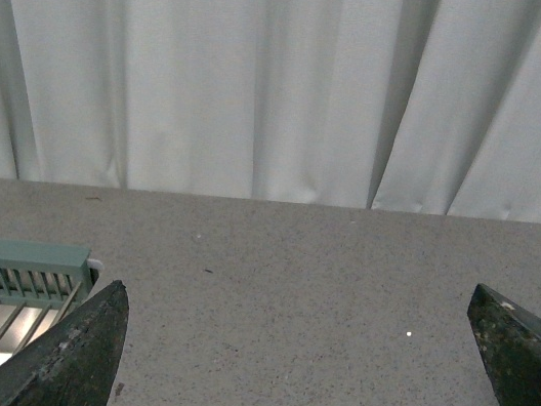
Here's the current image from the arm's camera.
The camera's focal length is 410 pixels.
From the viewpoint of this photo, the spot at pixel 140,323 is 0.429m away.
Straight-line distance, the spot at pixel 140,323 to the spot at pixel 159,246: 0.135m.
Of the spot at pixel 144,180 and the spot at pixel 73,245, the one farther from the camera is the spot at pixel 144,180.
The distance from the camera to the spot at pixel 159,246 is 0.544m.
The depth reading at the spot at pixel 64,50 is 0.545m.
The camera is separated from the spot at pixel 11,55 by 0.571m.
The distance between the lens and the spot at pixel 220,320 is 0.441m.
